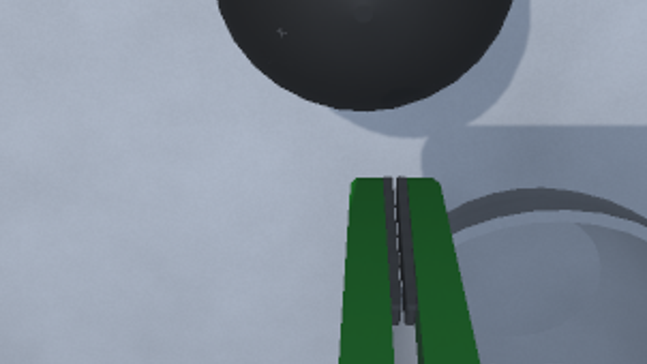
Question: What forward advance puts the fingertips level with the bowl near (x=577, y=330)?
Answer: 2.2 centimetres

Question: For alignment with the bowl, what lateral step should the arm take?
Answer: Right 5.8 centimetres

